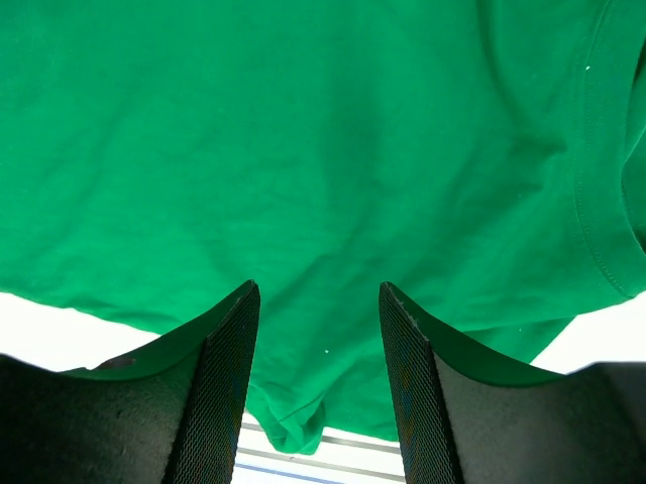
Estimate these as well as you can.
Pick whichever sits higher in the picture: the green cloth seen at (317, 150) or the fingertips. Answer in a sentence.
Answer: The green cloth seen at (317, 150) is higher in the picture.
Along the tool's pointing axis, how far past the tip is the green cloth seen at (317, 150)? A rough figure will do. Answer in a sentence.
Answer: The green cloth lies ahead of the gripper tips, along the gripper axis, by 11 centimetres.
